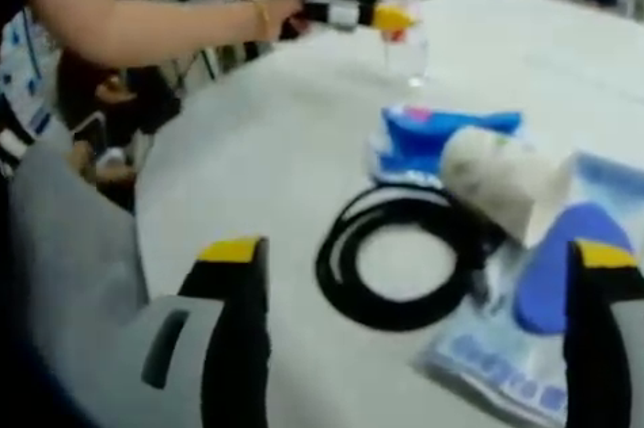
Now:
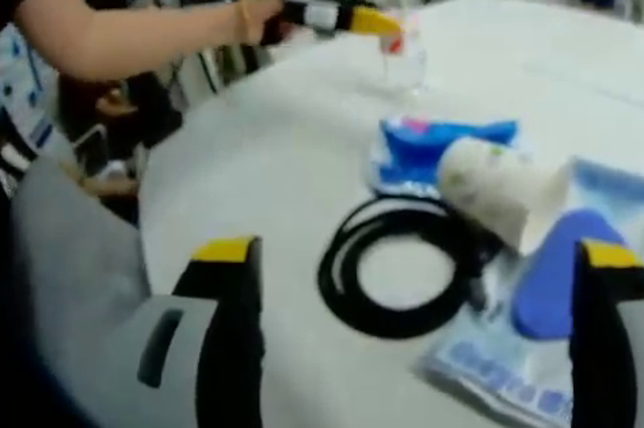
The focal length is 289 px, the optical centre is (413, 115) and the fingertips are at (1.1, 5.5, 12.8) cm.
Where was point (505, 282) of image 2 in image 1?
[507, 274]
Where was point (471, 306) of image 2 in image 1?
[473, 299]
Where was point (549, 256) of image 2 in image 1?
[552, 249]
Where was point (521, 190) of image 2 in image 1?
[525, 181]
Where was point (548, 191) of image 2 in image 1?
[552, 183]
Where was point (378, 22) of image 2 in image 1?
[393, 18]
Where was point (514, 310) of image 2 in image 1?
[516, 304]
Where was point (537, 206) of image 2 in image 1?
[542, 197]
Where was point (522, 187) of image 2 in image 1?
[527, 178]
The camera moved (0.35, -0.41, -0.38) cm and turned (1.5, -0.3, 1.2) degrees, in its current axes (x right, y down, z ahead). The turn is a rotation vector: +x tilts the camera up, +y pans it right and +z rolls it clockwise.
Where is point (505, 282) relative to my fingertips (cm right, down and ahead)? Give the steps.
Match in image 1: (507, 274)
Lens distortion: too large to triangulate
Depth ≈ 16.0 cm
Right of the camera ≈ 6.0 cm
Down from the camera ≈ 11.0 cm
Offset = (right, down, depth) - fingertips = (6.0, 11.0, 16.0) - (1.1, 5.5, 12.8) = (4.9, 5.5, 3.2) cm
Between the fingers? no
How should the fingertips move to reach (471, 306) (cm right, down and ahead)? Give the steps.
Match in image 1: (473, 299)
Lens distortion: too large to triangulate
Depth ≈ 14.7 cm
Right of the camera ≈ 3.6 cm
Down from the camera ≈ 11.8 cm
Offset = (right, down, depth) - fingertips = (3.6, 11.8, 14.7) - (1.1, 5.5, 12.8) = (2.5, 6.3, 1.9) cm
Between the fingers? no
